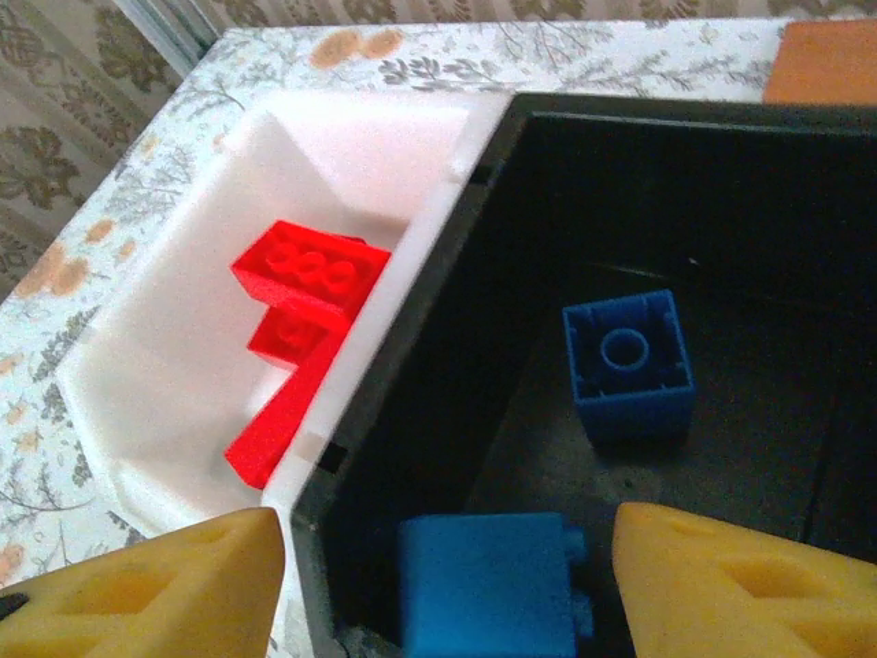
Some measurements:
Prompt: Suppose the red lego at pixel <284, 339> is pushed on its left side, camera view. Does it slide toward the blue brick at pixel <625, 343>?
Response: yes

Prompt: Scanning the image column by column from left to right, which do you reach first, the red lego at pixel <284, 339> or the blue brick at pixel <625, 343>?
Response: the red lego

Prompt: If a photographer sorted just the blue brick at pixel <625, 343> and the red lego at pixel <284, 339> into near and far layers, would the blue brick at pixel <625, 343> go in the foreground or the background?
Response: the foreground

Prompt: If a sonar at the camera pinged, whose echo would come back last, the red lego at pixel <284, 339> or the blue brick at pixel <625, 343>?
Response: the red lego

